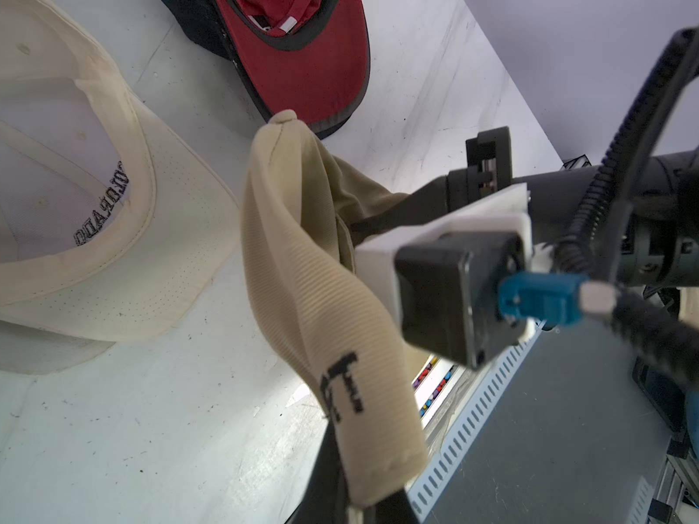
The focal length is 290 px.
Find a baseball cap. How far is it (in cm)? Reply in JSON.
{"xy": [92, 219], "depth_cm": 26.1}
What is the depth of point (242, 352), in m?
0.311
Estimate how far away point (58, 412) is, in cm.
24.9
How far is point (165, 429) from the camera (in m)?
0.276
